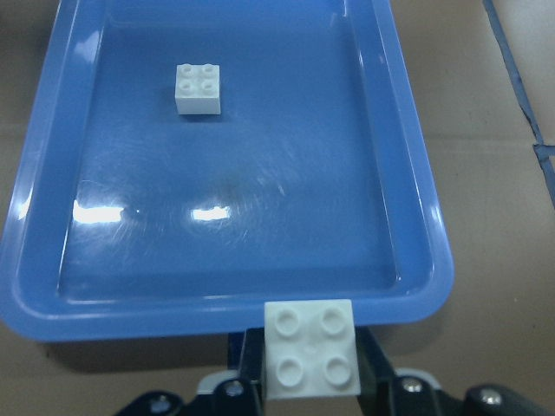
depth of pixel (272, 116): 32cm
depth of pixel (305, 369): 14cm
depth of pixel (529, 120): 33cm
